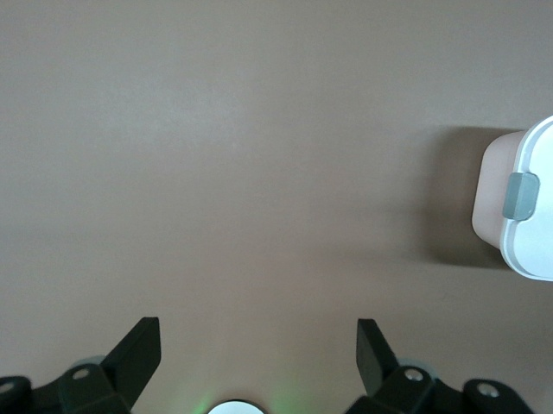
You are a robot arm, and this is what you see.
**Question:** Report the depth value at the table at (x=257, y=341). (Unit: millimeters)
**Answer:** 672 millimeters

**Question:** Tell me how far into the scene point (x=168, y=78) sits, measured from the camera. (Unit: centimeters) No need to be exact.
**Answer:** 59 centimeters

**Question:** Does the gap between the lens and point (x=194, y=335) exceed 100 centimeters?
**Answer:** no

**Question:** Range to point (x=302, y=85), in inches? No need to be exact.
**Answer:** 23 inches

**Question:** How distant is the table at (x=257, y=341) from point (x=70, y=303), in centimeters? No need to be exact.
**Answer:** 39 centimeters

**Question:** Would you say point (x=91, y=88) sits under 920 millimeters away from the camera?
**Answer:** yes

